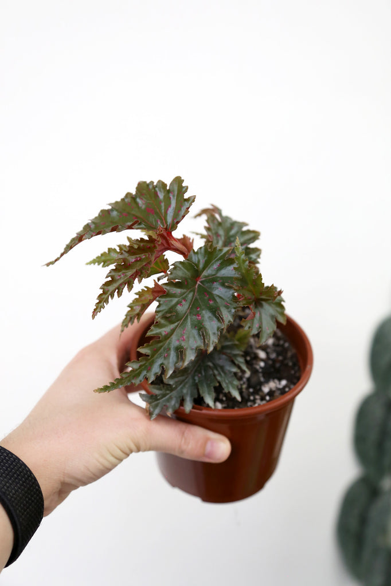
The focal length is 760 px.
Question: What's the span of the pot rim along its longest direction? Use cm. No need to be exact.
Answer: 11 cm.

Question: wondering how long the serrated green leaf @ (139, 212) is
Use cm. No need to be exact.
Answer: 9 cm.

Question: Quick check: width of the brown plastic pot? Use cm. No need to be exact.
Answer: 13 cm.

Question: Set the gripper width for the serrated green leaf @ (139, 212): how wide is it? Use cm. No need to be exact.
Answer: 5 cm.

